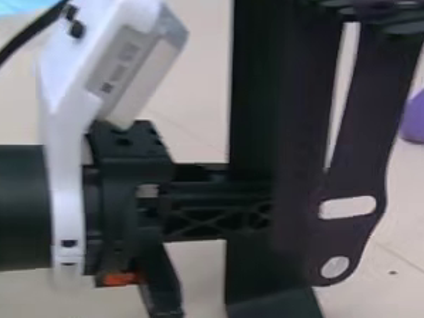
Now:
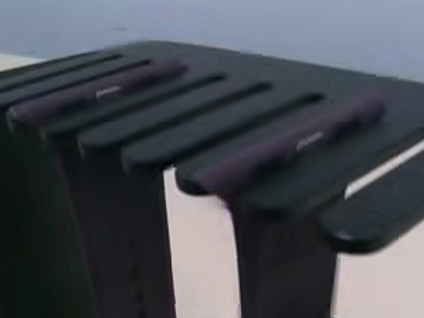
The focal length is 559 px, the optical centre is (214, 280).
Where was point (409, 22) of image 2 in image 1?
out of view
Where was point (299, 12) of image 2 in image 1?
out of view
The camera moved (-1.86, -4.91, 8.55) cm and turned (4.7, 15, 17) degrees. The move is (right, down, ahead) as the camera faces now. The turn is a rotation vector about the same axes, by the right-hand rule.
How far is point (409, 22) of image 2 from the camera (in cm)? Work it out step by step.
Same point in image 1: out of view, so can't triangulate
Estimated depth ≈ 62.6 cm
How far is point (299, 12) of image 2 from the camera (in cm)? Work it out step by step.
Same point in image 1: out of view, so can't triangulate
Estimated depth ≈ 66.6 cm
